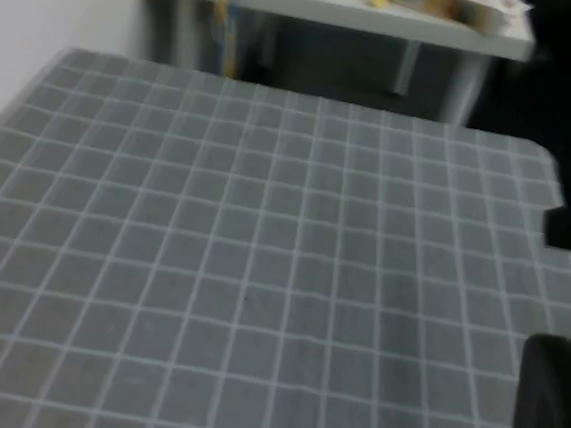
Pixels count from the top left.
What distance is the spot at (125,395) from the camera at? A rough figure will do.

55 centimetres

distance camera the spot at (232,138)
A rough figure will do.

83 centimetres

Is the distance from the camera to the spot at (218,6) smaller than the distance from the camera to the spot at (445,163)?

No

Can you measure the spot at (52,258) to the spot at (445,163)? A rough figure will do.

48 centimetres

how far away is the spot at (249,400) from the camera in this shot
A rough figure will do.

55 centimetres

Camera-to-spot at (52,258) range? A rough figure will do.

65 centimetres

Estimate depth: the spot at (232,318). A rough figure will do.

61 centimetres

